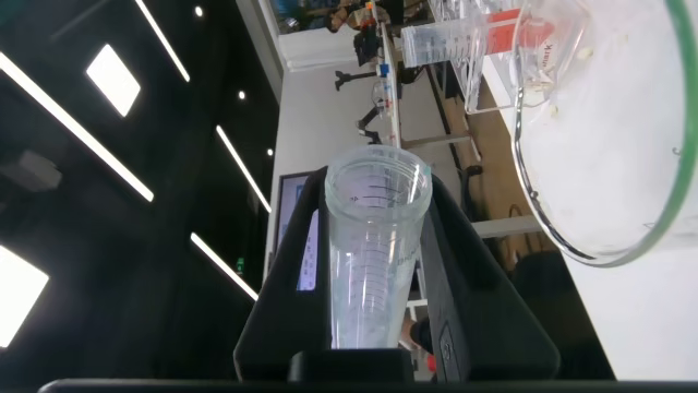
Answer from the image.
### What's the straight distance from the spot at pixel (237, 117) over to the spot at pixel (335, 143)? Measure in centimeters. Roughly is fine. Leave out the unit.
187

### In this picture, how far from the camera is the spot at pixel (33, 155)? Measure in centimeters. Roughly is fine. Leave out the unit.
281

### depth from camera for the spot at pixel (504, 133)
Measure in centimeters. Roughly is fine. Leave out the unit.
234

